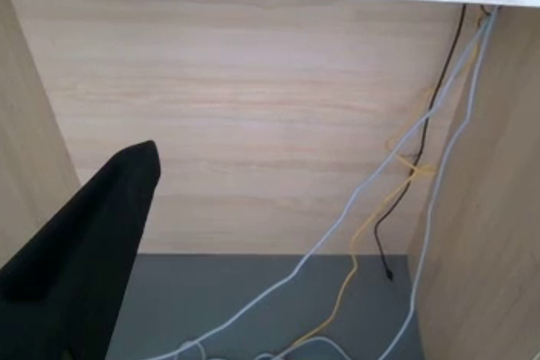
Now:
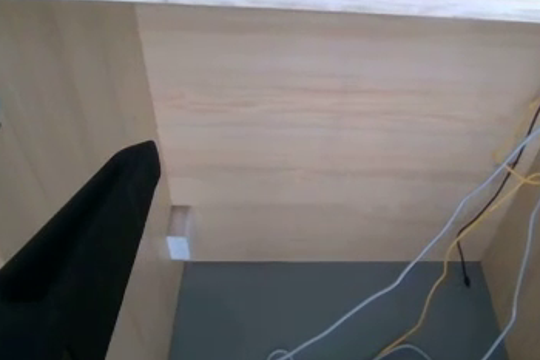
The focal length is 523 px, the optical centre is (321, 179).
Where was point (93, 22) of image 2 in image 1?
out of view
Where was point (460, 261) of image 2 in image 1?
[379, 255]
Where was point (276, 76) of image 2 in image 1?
[162, 65]
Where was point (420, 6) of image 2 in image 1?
out of view
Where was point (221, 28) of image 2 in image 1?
[97, 16]
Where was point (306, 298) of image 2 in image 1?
[225, 289]
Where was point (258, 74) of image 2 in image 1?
[143, 63]
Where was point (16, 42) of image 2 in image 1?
out of view
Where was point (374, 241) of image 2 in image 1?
[294, 233]
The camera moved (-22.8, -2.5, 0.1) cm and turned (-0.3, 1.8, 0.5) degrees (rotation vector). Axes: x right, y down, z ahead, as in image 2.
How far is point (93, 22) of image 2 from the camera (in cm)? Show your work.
Same point in image 1: out of view, so can't triangulate
Depth ~ 59.8 cm
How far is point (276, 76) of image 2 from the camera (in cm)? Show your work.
Same point in image 1: (162, 65)
Lens distortion: small
With the camera's turn undone = (162, 65) rotated by (0.3, -1.8, -0.5) degrees = (143, 62)
Disparity in x = 143 - 276 = -133 px
Pixels from centre = 143 - 321 = -178 px
Depth = (focal length * move right - pixels from centre * move ahead) / disparity = (523 * (-22.8) - (-178) * 0.1) / (-133) = (-11924.4 - (-17.8)) / (-133) = -11906.6 / (-133) = 89.5 cm
